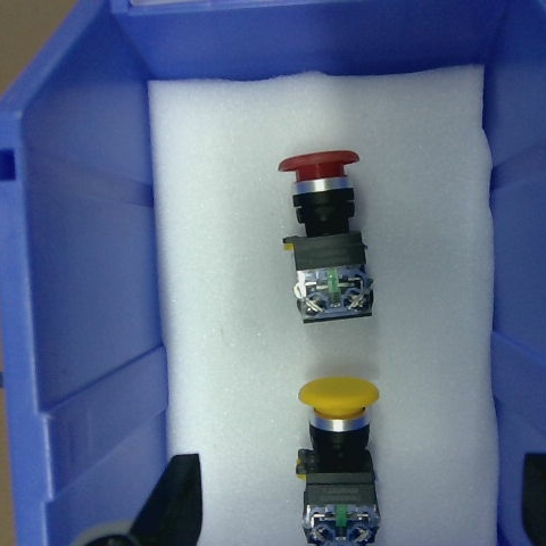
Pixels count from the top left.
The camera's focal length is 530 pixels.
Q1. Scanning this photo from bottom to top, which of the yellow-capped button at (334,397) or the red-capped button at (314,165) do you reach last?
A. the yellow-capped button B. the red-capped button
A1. B.

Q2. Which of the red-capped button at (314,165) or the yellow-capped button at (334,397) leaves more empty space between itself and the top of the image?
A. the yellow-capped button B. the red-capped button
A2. A.

